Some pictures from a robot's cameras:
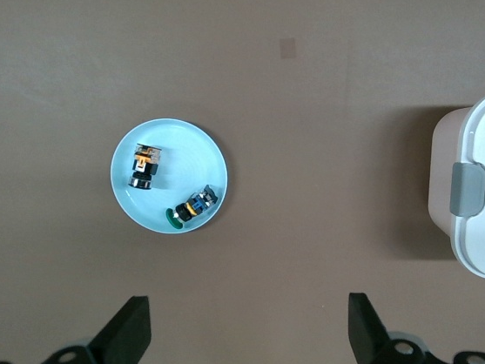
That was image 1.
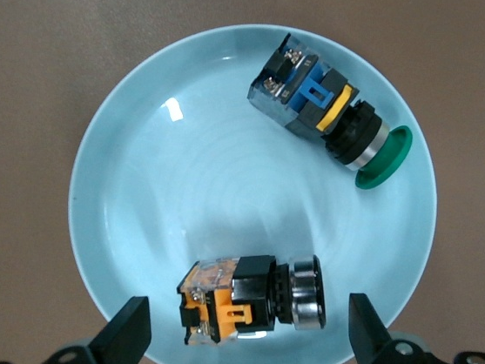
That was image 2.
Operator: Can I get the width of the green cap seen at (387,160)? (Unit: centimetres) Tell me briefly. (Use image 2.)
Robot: Best guess: 1.2 centimeters.
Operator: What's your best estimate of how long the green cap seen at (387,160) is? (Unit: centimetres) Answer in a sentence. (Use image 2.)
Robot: It's 3.6 centimeters long.
